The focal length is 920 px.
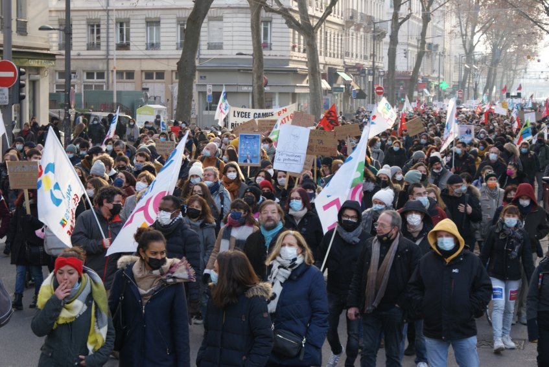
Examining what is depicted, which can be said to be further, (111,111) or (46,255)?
(111,111)

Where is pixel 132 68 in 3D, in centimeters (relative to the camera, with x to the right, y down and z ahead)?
(-870, -703, 5606)

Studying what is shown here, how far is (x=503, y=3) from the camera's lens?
2189 inches

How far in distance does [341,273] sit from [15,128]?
82.6ft

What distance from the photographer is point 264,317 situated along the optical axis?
16.9ft

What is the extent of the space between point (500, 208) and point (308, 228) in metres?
2.48

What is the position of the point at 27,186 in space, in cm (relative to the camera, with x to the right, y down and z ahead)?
(-261, 3, 969)

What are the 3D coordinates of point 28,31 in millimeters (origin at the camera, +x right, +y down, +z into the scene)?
(-8608, -5324, 31984)

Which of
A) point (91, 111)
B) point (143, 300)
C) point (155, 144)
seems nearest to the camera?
point (143, 300)

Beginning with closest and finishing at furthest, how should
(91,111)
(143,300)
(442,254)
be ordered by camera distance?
1. (143,300)
2. (442,254)
3. (91,111)

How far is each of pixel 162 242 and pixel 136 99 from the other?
4545 cm

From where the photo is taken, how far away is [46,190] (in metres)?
7.92

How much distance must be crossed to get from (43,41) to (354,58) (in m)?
43.5

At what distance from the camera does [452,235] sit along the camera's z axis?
6.54 metres

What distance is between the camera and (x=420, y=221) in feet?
25.6

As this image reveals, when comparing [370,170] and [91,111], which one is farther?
[91,111]

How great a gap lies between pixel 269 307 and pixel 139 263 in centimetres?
92

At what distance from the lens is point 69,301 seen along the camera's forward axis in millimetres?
5227

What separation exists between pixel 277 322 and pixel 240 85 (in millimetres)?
48576

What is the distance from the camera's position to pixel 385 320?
6.95 meters

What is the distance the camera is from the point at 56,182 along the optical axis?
26.1 feet

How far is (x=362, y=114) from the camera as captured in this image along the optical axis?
4981 centimetres

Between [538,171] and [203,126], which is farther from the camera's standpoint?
[203,126]
